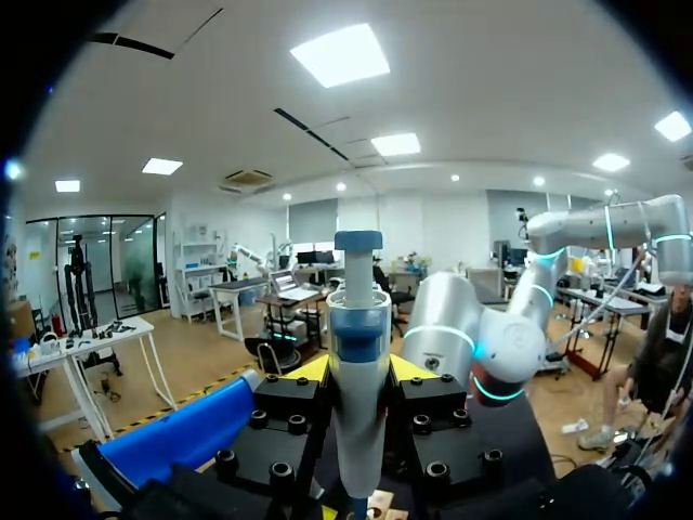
Q1. How far are the spot at 175,269 and the spot at 242,264 from each other in m? A rough figure will do.
A1. Approx. 1.5 m

Q2. Is the spot at 499,291 less than 10 m out from the lens? (yes/no)
A2. Yes

Q3. Guess how far the spot at 172,378 is from the lens. In m, please. A rough figure will do.
A3. Approx. 1.6 m

Q4. What depth does the camera see the spot at 242,264 at in m? A rough figure will do.
A4. Approx. 4.4 m

Q5. How far back from the lens is the spot at 379,124 in m? A rough figure will do.
A5. Approx. 2.3 m

Q6. How far away does the spot at 175,269 sit from the point where this was shot in m? A rough figure will do.
A6. Approx. 3.6 m

